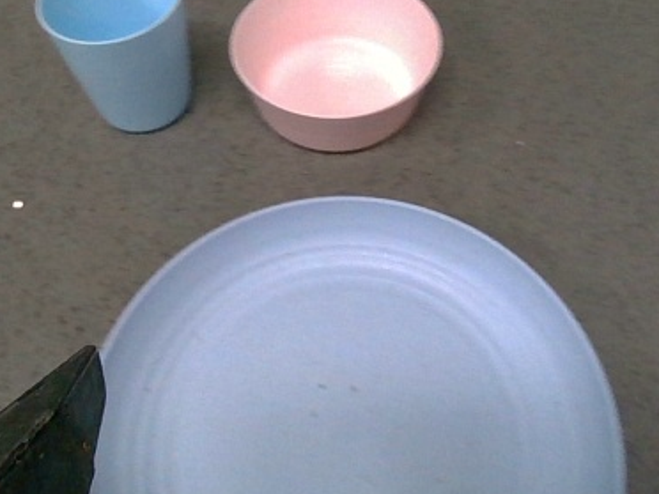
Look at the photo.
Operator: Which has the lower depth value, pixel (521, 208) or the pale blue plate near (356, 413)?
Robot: pale blue plate near (356, 413)
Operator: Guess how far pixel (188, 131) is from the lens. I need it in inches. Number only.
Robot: 16.3
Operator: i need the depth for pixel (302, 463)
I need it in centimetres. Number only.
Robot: 30.5
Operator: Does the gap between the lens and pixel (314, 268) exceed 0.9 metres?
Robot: No
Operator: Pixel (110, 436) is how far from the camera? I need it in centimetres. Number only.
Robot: 29.7
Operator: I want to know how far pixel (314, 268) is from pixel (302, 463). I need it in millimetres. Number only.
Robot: 93
